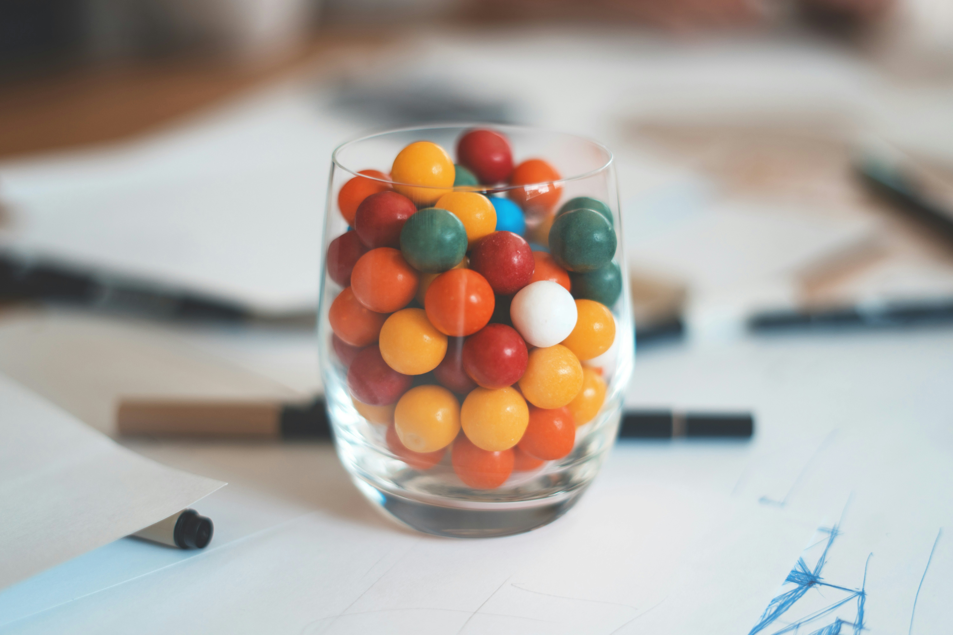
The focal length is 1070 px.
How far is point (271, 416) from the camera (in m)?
0.303
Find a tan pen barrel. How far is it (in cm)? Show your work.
Position in the image: (200, 419)
Edge pixels: (116, 417), (280, 419)
Apparent span = sqrt((280 - 116)**2 + (419 - 417)**2) = 164 px
Real span ~ 4.7 cm
Depth = focal length * real span / apparent span = 1070 * 4.7 / 164 = 30.7 cm
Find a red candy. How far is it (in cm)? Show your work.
Position in the image: (495, 356)
Edge pixels: (463, 367), (525, 345)
Apparent span = sqrt((525 - 463)**2 + (367 - 345)**2) = 66 px
Real span ~ 1.4 cm
Depth = focal length * real span / apparent span = 1070 * 1.4 / 66 = 22.7 cm
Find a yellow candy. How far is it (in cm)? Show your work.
Position in the image: (427, 418)
Edge pixels: (404, 445), (451, 392)
Apparent span = sqrt((451 - 404)**2 + (445 - 392)**2) = 71 px
Real span ~ 1.6 cm
Depth = focal length * real span / apparent span = 1070 * 1.6 / 71 = 24.1 cm
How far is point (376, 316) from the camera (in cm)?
24.2
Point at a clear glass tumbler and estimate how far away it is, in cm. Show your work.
Position in the image: (375, 425)
Edge pixels: (458, 536), (487, 125)
Apparent span = sqrt((487 - 458)**2 + (536 - 125)**2) = 412 px
Real span ~ 9.8 cm
Depth = focal length * real span / apparent span = 1070 * 9.8 / 412 = 25.5 cm
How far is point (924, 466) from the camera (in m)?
0.291
